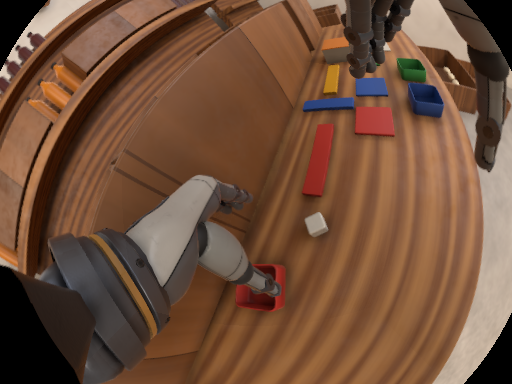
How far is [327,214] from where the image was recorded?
0.917ft

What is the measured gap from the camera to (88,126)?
468 millimetres

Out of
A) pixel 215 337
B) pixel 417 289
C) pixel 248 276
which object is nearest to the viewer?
pixel 248 276

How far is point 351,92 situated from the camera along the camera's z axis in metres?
0.357

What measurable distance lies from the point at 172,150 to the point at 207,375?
0.504 m

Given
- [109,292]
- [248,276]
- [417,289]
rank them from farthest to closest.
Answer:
[417,289], [248,276], [109,292]

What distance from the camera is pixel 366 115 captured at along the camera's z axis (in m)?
0.299

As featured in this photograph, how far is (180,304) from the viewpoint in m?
0.239

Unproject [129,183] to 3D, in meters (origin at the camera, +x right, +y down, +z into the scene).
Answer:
(-0.156, -0.010, 0.170)

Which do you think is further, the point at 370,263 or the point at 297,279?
the point at 297,279

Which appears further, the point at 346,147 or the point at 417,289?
the point at 346,147

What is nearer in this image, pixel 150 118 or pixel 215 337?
pixel 150 118

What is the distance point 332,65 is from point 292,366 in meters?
0.801

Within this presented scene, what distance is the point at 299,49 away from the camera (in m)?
0.446

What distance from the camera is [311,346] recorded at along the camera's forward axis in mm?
186

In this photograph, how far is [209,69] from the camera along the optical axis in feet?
0.740

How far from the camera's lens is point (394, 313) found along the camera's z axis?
0.145 metres

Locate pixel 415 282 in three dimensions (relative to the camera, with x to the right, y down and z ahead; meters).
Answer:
(0.236, 0.134, 0.146)

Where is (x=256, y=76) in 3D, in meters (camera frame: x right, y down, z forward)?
(0.001, -0.251, 0.312)

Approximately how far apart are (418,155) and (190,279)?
0.382 m

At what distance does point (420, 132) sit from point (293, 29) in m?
0.540

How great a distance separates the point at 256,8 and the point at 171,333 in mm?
2406

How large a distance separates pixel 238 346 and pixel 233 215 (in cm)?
27.8
